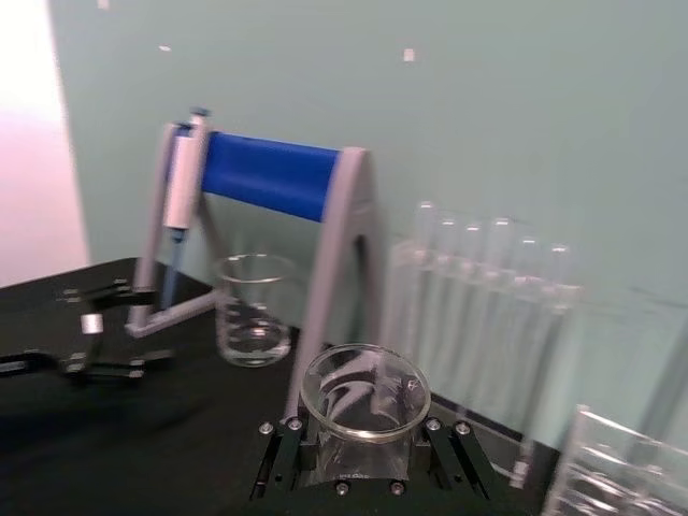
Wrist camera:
From where this photo was taken, how far away is the spot at (317,120)? Answer: roughly 49.7 cm
Distance of the spot at (571,159) from the lens? Answer: roughly 34.9 cm
Range to the spot at (438,324)? Answer: roughly 46.0 cm
Is the spot at (99,488) or is the spot at (232,300) the farther one from the camera? Answer: the spot at (232,300)
Please compare the spot at (395,281) and the spot at (239,371) and say which is nearer to the camera. Answer: the spot at (395,281)
